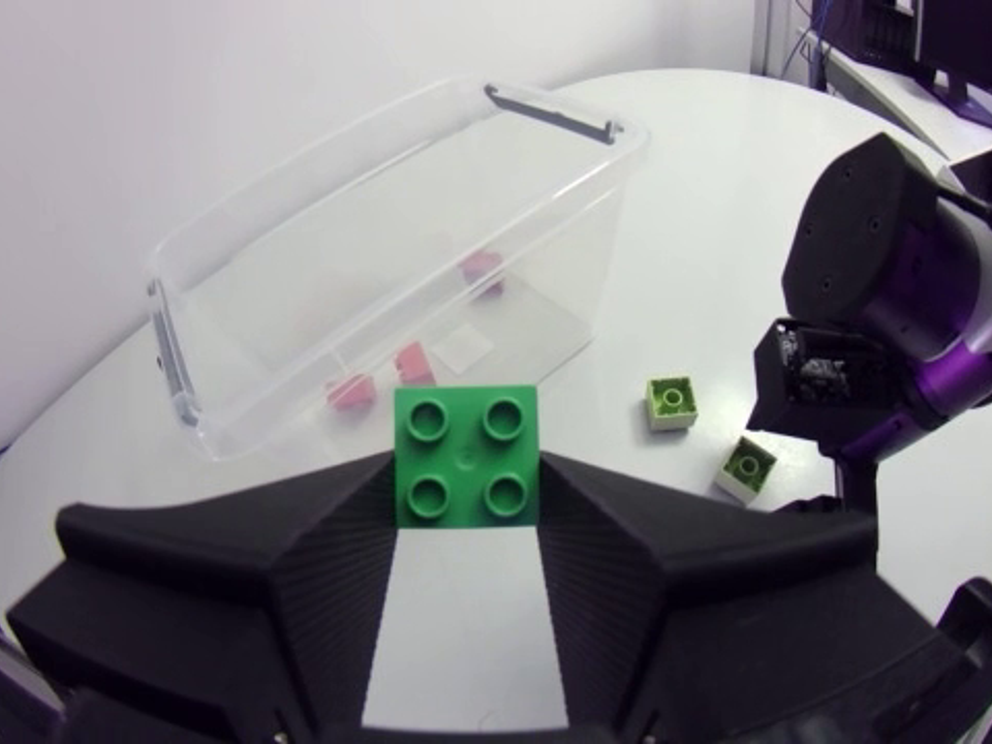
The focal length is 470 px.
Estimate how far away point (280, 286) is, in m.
0.324
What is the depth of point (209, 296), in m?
0.291
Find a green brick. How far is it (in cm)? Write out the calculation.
Position in the image: (470, 449)
Opposite edges: (395, 456), (538, 456)
Size in the image = 538 − 395 = 143 px
True size ≈ 3.2 cm
Depth = focal length × true size ÷ size in the image = 470 × 3.2 ÷ 143 = 10.5 cm
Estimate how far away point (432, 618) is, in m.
0.254
